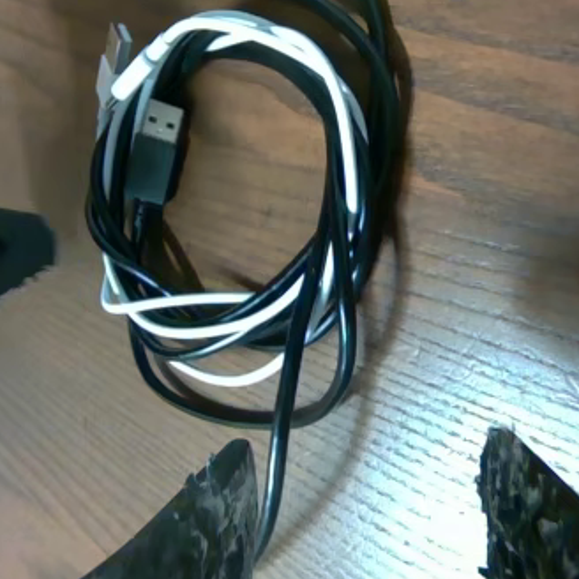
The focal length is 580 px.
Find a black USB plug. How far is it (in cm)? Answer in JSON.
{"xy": [161, 140], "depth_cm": 18.8}
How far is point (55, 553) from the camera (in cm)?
26.1
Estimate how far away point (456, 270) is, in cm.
14.1
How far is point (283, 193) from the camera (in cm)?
17.0
